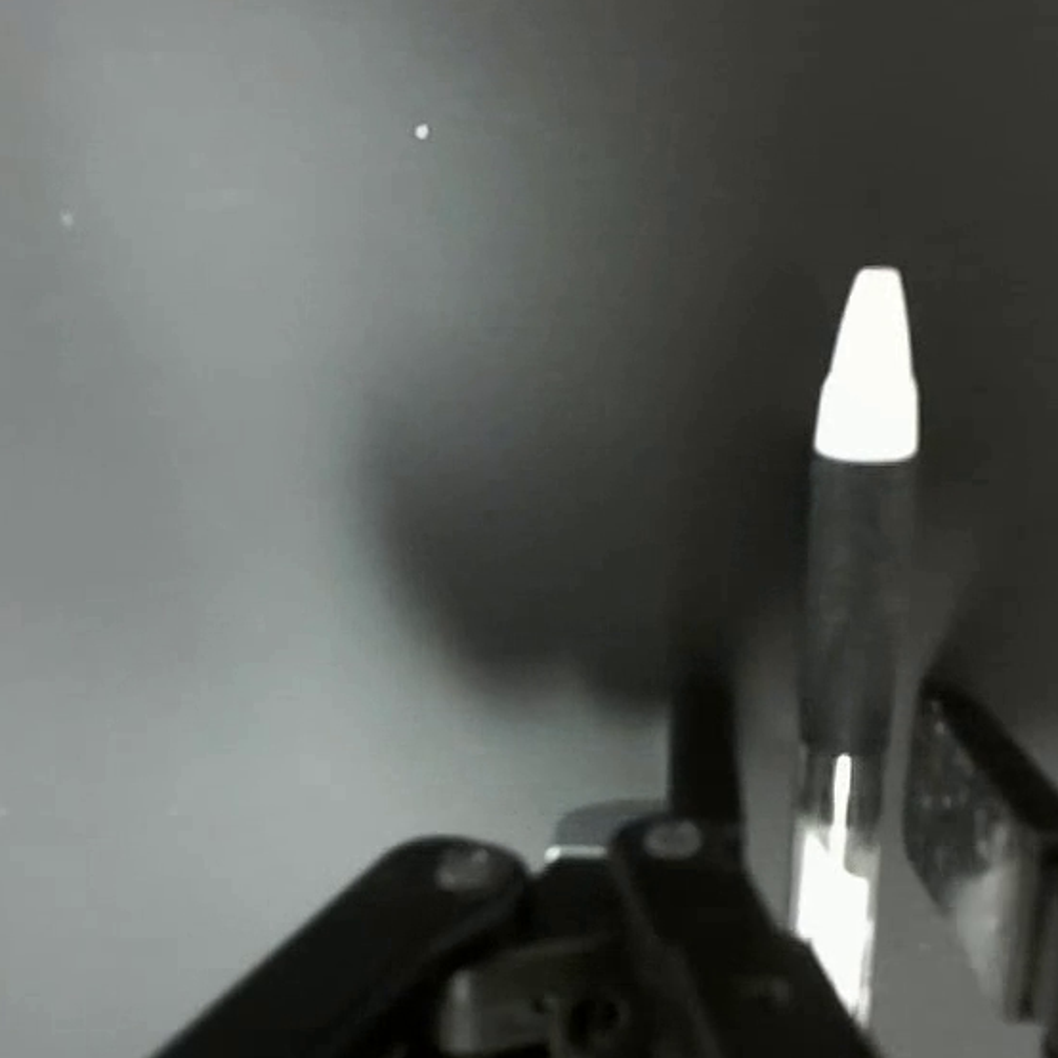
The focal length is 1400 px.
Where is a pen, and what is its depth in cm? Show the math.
Location: (862, 598)
Edges: (803, 639), (898, 645)
Span in the image = sqrt((898 - 803)**2 + (645 - 639)**2) = 95 px
Physical span ~ 1.1 cm
Depth = focal length * physical span / span in the image = 1400 * 1.1 / 95 = 16.2 cm
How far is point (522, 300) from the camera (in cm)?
15.5
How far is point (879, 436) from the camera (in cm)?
15.6
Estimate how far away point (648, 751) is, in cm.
17.6
